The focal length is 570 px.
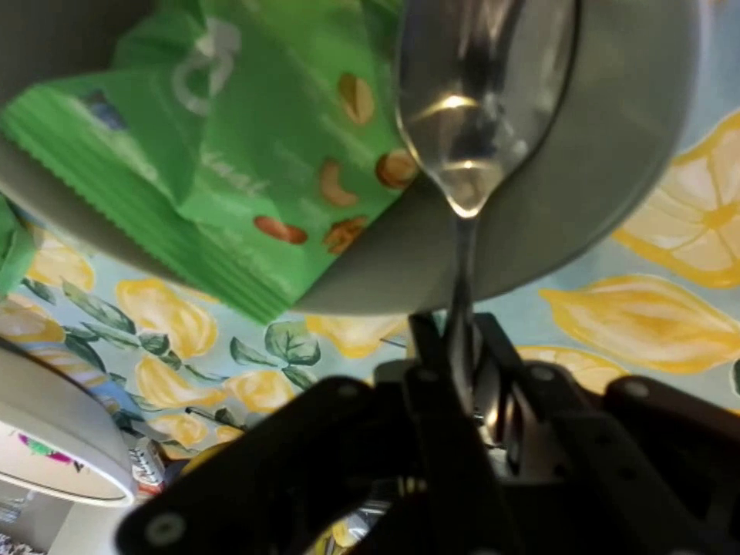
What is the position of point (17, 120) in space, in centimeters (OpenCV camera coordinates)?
(-8.1, -3.6, 12.8)

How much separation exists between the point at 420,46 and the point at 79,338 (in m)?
0.390

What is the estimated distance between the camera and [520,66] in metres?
0.124

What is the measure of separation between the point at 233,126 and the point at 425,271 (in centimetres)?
6.2

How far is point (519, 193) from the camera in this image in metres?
0.140

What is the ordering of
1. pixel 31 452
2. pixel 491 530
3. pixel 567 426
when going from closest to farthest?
pixel 491 530 < pixel 567 426 < pixel 31 452

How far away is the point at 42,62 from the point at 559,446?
0.484 ft

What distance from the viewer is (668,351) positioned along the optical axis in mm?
251

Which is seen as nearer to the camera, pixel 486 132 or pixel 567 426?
pixel 567 426

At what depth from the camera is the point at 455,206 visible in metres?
0.139

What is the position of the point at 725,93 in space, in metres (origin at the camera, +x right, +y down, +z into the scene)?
(0.094, -0.049, 0.153)

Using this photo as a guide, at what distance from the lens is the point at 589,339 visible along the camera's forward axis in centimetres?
25.9

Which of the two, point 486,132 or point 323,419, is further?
point 486,132

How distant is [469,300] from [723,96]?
8.7 cm

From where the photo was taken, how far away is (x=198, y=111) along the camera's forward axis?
0.132m

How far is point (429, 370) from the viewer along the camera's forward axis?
0.127 m

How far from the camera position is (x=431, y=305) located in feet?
0.500

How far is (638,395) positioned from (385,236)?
7.6 cm

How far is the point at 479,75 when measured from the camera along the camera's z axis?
4.92 inches

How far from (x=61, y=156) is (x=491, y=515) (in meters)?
0.123

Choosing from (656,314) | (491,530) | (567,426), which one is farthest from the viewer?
(656,314)

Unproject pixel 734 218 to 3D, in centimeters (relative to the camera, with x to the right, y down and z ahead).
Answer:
(11.7, -1.9, 18.5)
